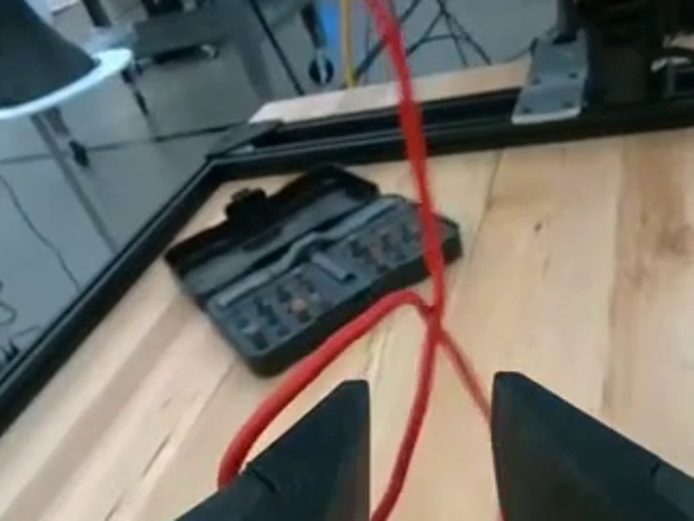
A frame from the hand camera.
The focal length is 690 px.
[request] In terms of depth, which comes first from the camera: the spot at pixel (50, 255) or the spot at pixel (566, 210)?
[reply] The spot at pixel (566, 210), I think.
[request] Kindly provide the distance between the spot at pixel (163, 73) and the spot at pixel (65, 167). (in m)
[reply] Looks like 2.39m.
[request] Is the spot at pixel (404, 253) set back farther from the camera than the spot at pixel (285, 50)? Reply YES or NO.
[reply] NO.
